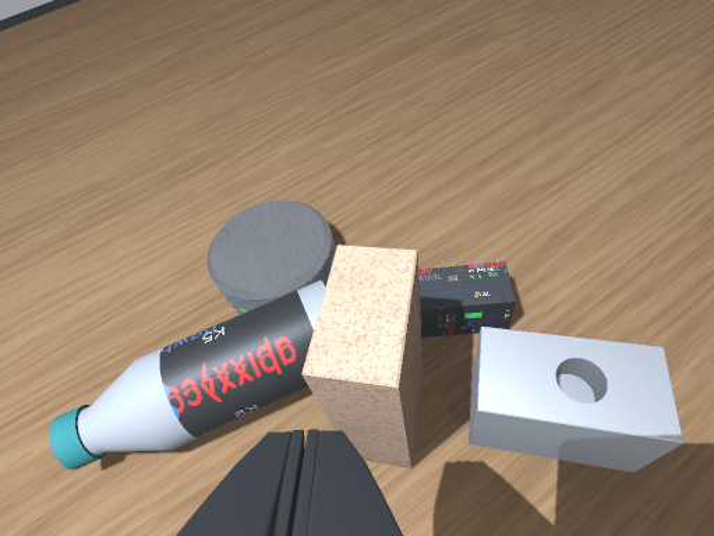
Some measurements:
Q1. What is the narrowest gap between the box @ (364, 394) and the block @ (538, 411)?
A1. about 0.028 m

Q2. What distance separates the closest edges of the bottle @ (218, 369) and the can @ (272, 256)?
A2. about 0.004 m

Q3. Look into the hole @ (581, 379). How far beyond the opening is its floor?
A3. about 0.018 m

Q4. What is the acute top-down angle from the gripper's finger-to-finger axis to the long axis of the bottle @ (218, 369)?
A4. about 22°

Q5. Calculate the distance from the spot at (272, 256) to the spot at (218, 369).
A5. about 0.086 m

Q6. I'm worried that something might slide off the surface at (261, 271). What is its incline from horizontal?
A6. about 0°

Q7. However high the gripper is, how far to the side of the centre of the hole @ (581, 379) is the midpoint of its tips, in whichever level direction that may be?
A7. about 0.109 m

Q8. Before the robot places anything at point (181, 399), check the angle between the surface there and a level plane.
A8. about 39°

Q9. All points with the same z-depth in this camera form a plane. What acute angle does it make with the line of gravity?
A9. about 53°

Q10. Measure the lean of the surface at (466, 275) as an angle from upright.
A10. about 90°

